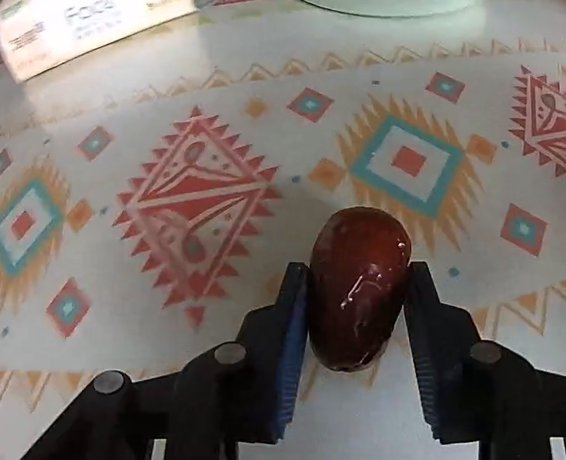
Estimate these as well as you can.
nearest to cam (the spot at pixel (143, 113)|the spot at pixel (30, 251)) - the spot at pixel (30, 251)
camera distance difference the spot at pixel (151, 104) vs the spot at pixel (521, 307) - 7.9 centimetres
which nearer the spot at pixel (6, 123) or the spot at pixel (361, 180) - the spot at pixel (361, 180)
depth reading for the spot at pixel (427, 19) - 22.8 centimetres
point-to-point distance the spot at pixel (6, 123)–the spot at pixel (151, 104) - 11.4 centimetres
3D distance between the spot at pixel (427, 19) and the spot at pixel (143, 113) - 18.6 centimetres
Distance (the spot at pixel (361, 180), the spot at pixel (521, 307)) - 8.2 centimetres
